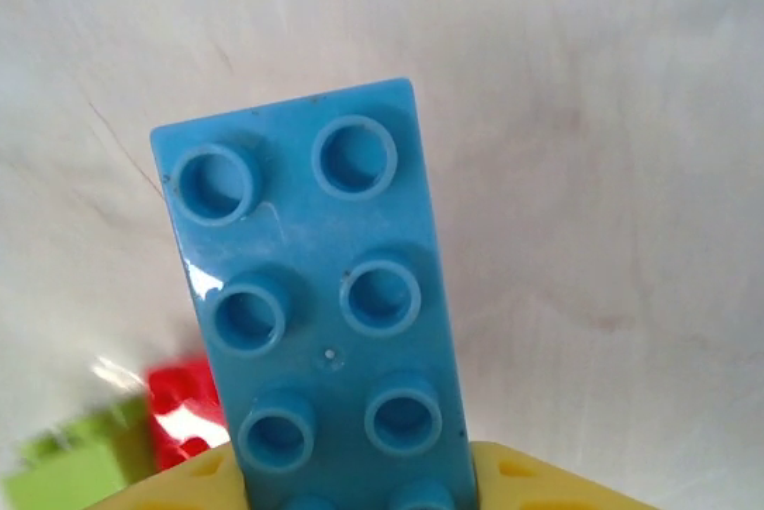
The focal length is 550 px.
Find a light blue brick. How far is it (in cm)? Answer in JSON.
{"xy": [297, 197], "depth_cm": 6.4}
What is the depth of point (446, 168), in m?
0.149
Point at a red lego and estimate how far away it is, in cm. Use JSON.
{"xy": [185, 405], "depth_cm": 14.0}
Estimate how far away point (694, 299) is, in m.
0.143
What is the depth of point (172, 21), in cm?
15.7
